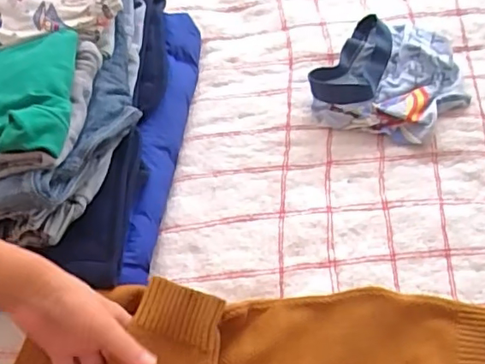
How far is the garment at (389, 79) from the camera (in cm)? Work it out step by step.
Endpoints: (307, 79), (462, 79)
Real size ≈ 19.5 cm
Apparent size = 462 - 307 = 155 px
Focal length ≈ 540 px
Depth = focal length * real size / apparent size = 540 * 19.5 / 155 = 67.9 cm
